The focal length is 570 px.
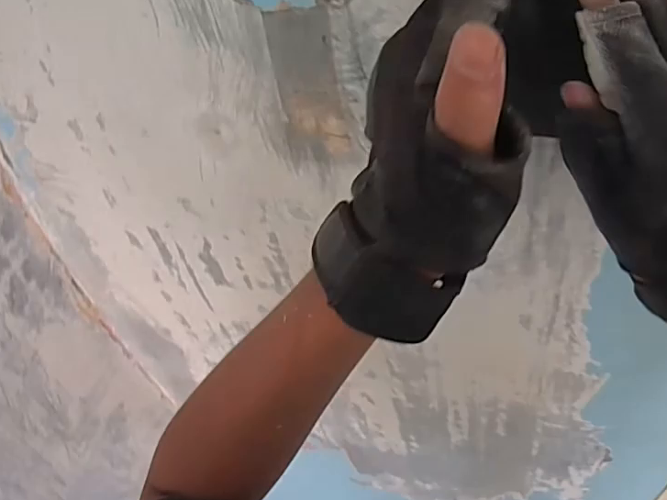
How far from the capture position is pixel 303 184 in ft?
1.307

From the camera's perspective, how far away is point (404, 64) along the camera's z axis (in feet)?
0.643

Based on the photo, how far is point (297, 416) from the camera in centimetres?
32.4

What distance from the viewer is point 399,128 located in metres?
0.201

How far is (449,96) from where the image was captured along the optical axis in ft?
0.567

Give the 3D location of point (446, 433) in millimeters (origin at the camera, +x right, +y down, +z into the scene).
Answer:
(129, 216, 631)

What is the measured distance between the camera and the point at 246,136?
1.247 feet

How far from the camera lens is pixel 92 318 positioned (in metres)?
0.644

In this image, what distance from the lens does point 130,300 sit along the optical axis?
0.603 meters

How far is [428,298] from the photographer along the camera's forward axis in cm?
25.7
